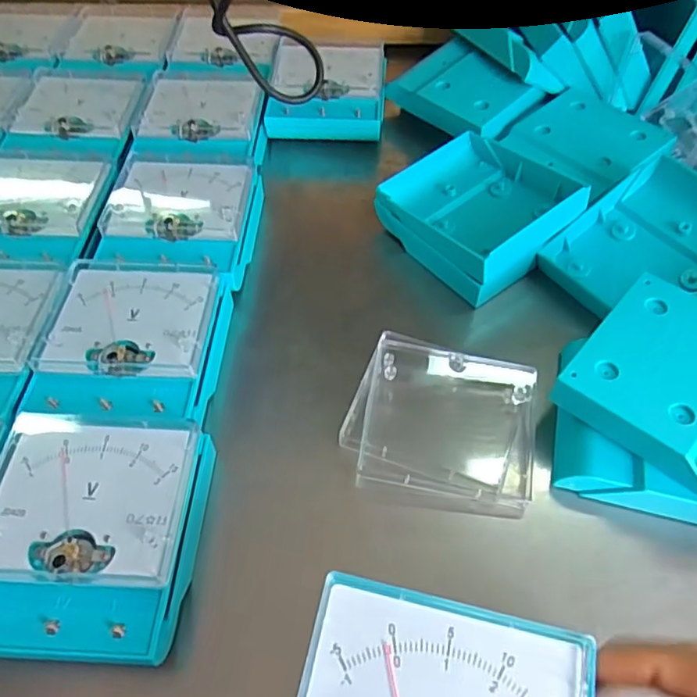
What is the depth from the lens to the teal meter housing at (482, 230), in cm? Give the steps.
Edges: (575, 180), (466, 302)
Actual span across the view ≈ 12.2 cm
Apparent span = √((575 - 466)² + (302 - 180)²) = 164 px
Focal length ≈ 590 px
Depth = focal length · actual span / apparent span = 590 · 12.2 / 164 = 43.9 cm
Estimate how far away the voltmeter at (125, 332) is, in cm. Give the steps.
Edges: (36, 345), (225, 345)
Actual span across the view ≈ 12.0 cm
Apparent span = 225 - 36 = 189 px
Depth = focal length · actual span / apparent span = 590 · 12.0 / 189 = 37.5 cm
